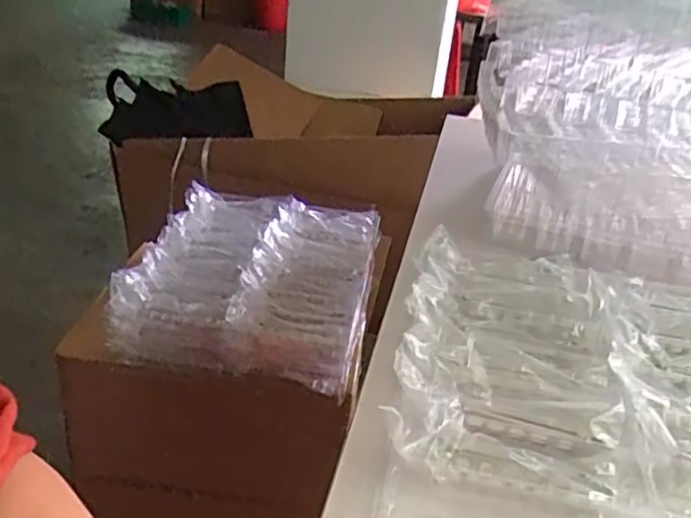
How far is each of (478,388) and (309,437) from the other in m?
0.45

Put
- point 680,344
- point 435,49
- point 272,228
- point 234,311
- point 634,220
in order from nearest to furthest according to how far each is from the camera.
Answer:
point 680,344 → point 634,220 → point 234,311 → point 272,228 → point 435,49

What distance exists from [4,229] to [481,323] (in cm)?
182.4

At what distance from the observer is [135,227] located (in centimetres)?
191.2

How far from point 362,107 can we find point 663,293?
1359 mm

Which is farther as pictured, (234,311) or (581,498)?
(234,311)

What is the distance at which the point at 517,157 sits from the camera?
2.280 feet

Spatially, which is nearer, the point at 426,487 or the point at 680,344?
the point at 426,487

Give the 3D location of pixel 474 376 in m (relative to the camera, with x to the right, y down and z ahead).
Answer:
(0.101, 0.092, 0.511)

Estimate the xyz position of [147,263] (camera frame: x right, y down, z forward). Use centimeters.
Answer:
(-29.1, 0.6, 96.0)

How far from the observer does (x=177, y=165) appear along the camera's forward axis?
5.932ft

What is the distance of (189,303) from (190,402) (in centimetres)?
14.5

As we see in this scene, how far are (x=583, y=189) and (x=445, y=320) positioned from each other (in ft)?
0.82

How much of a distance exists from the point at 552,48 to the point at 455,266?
0.795 ft

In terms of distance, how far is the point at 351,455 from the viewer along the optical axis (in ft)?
1.52

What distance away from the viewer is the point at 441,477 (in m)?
0.43

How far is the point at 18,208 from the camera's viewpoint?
1997 millimetres

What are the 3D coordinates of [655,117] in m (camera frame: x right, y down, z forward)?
(0.302, -0.138, 0.636)

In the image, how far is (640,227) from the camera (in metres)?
0.71

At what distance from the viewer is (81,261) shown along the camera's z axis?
2.02 m

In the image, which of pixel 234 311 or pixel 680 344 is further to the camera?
pixel 234 311

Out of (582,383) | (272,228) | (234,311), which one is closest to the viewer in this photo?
(582,383)

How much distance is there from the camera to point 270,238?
1.06 m
